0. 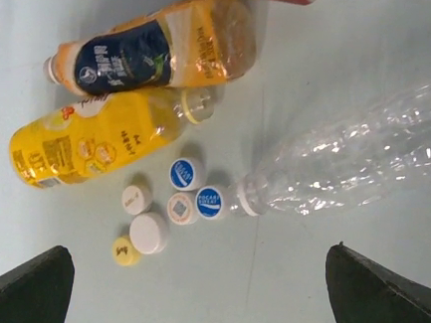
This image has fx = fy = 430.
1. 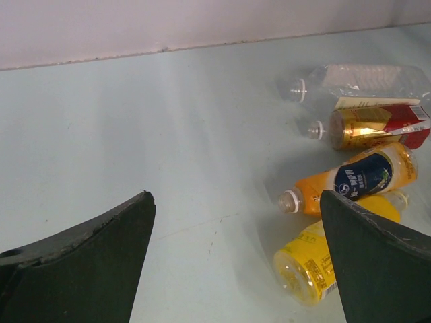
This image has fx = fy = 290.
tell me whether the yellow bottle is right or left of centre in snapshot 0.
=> left
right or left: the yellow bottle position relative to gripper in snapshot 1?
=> right
